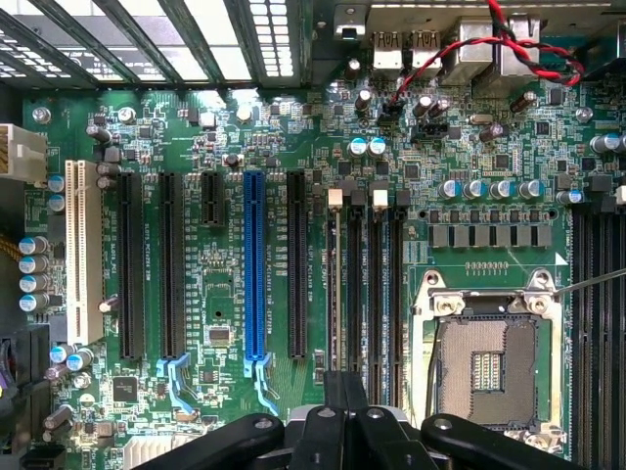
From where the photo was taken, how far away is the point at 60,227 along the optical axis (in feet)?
0.62

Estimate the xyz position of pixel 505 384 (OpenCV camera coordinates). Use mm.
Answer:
(98, 73, 193)

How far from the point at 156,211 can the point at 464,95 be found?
164 mm

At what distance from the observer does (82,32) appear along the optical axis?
5.51 inches

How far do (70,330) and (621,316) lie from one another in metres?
0.27

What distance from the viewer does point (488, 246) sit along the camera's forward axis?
193mm

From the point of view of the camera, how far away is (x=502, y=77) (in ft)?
0.55

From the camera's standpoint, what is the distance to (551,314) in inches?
7.58

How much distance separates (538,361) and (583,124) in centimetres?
12.2

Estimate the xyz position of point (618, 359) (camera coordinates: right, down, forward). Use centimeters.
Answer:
(15.6, 6.1, 19.4)

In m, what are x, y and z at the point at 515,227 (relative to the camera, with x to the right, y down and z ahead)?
(0.100, -0.006, 0.188)

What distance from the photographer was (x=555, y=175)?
193 millimetres

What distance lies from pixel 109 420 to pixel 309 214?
145 millimetres

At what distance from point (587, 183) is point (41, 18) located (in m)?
0.25

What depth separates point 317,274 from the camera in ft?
0.63

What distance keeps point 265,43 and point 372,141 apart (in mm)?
65

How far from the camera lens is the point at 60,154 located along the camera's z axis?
0.19m

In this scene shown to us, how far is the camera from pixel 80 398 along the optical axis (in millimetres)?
192
